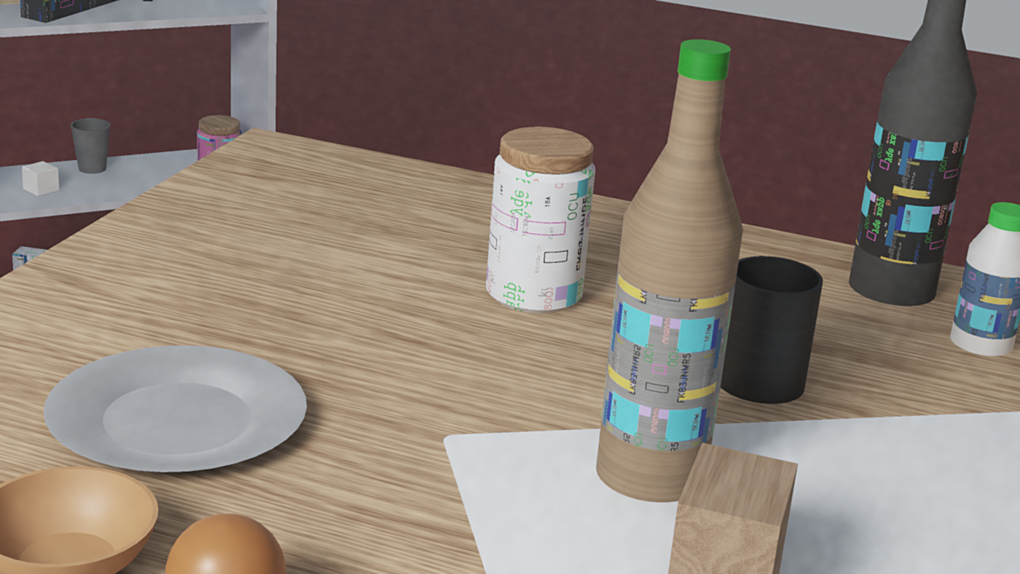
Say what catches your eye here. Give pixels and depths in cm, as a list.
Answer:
- mug [771, 329]: 116.0 cm
- plate [175, 409]: 110.7 cm

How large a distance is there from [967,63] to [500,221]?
0.407 metres

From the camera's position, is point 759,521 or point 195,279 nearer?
point 759,521

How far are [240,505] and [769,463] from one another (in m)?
0.336

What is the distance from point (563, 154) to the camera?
1.248 meters

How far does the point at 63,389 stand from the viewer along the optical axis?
3.611ft

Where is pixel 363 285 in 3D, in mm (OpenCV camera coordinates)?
(-123, -1, 1323)

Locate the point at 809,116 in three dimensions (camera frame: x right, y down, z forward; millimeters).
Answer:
(853, -485, 4509)

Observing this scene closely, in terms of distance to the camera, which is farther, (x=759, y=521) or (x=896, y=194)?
(x=896, y=194)

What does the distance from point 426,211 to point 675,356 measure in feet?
1.726

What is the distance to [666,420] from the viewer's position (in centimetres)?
102.2

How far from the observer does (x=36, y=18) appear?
2564 mm

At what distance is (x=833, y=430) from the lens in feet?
3.792

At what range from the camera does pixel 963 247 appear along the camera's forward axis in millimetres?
3693

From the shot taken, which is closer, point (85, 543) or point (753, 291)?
point (85, 543)

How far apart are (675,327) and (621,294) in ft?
0.137

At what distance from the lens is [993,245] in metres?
1.259

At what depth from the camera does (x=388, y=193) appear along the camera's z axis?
1517 millimetres
